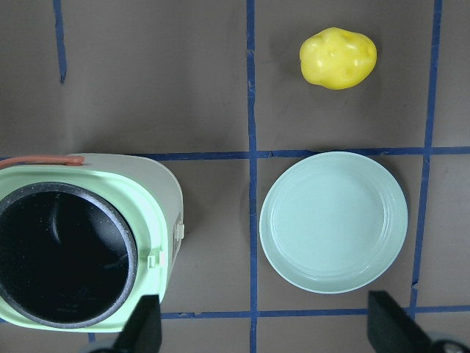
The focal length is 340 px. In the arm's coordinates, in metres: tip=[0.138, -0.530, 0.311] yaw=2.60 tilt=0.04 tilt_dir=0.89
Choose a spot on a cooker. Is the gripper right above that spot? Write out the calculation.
Cooker: at (80, 242)
Going straight down, the gripper lands at: (247, 188)
Gap right in the picture ≈ -0.210 m
Gap up in the picture ≈ -0.056 m
Picture right, in the arm's axes = (cos(yaw), sin(yaw)) = (cos(2.60), sin(2.60)) = (-0.857, 0.516)
Picture up, in the arm's axes = (-sin(yaw), cos(yaw)) = (-0.516, -0.857)
Move = gap right × picture right + gap up × picture up = -0.210 × (-0.857, 0.516) + (-0.056) × (-0.516, -0.857) = (0.209, -0.060) m
Target = tip + move = (0.138, -0.530) + (0.209, -0.060) = (0.347, -0.590) m
Length of the move = √(0.209² + (-0.060)²) = 0.217 m
Lined up (within 0.02 m)? 0.217 ≥ 0.02, so no
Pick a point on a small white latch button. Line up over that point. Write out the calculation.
Small white latch button: at (179, 231)
Going straight down, the gripper lands at: (247, 188)
Gap right in the picture ≈ -0.081 m
Gap up in the picture ≈ -0.035 m
Picture right, in the arm's axes = (cos(yaw), sin(yaw)) = (cos(2.60), sin(2.60)) = (-0.857, 0.516)
Picture up, in the arm's axes = (-sin(yaw), cos(yaw)) = (-0.516, -0.857)
Move = gap right × picture right + gap up × picture up = -0.081 × (-0.857, 0.516) + (-0.035) × (-0.516, -0.857) = (0.087, -0.012) m
Target = tip + move = (0.138, -0.530) + (0.087, -0.012) = (0.225, -0.542) m
Length of the move = √(0.087² + (-0.012)²) = 0.088 m
Lined up already (within 0.02 m)? 0.088 ≥ 0.02, so no
